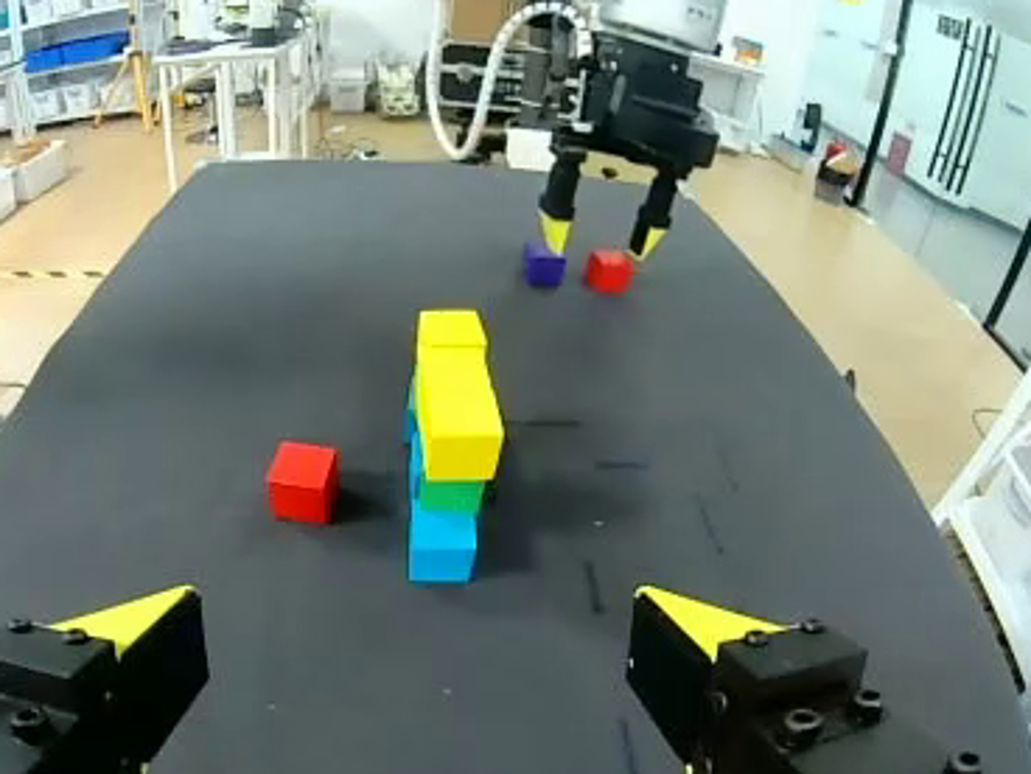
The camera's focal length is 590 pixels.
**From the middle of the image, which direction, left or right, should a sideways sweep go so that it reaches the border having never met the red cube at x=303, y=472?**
right

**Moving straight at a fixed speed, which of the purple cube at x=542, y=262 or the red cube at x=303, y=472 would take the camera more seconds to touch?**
the purple cube

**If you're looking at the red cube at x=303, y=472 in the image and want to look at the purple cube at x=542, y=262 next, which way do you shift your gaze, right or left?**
right

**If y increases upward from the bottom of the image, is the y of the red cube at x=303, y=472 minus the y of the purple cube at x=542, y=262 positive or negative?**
negative

